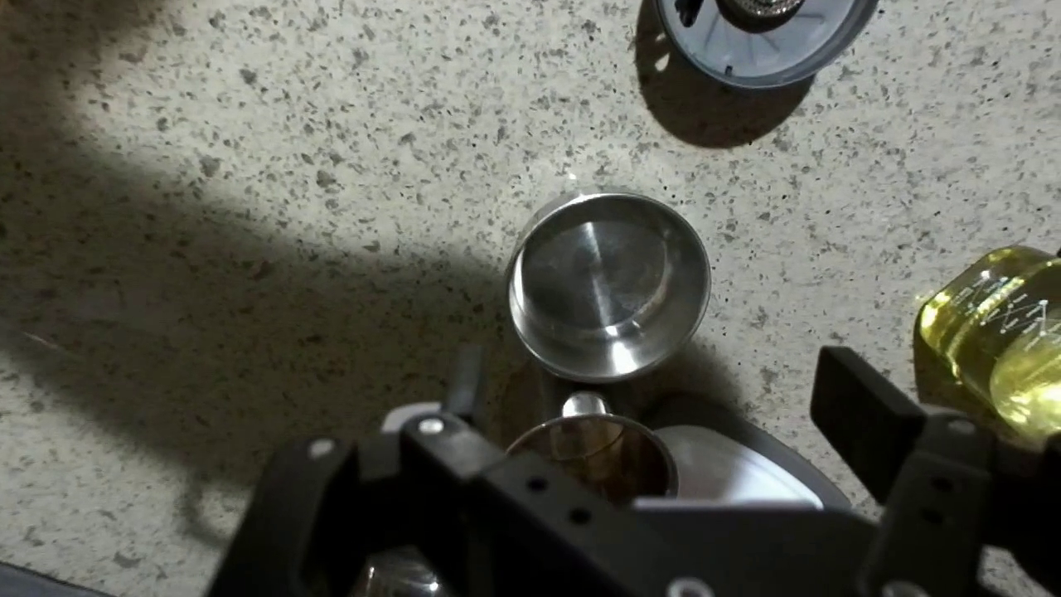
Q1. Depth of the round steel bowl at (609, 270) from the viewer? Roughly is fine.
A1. The round steel bowl at (609, 270) sits about 36 cm away.

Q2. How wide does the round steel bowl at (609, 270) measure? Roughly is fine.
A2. The round steel bowl at (609, 270): about 11 cm.

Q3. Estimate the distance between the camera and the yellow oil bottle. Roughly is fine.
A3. It's about 34 cm away.

